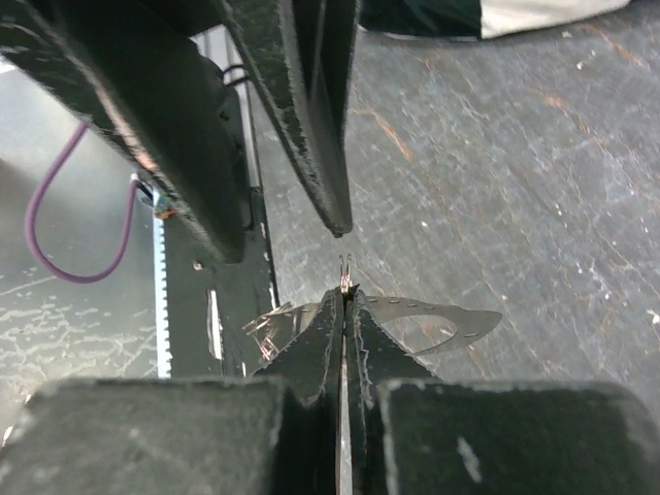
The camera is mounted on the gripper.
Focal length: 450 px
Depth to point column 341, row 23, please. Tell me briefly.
Maybe 13.6 cm.
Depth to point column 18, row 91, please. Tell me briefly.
Maybe 64.2 cm.
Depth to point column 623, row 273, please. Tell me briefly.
Maybe 39.2 cm.
